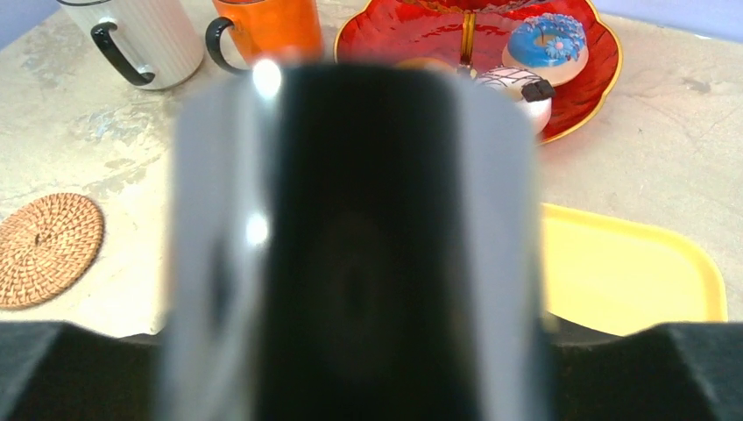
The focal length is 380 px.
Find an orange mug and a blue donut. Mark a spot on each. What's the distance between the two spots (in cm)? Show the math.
Orange mug: at (272, 25), depth ≈ 32.3 cm
Blue donut: at (558, 26), depth ≈ 31.4 cm
Offset across the image ≈ 24.1 cm
Depth offset = 32.3 - 31.4 = 0.9 cm
Total distance = √(offset across the image² + depth offset²) = √(24.1² + 0.9²) = 24.1 cm
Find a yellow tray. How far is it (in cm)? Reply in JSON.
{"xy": [633, 278], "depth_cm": 25.0}
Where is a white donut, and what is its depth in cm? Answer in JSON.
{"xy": [506, 79], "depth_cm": 30.0}
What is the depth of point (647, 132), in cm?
30.9
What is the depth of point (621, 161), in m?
0.30
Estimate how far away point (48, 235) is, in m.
0.31
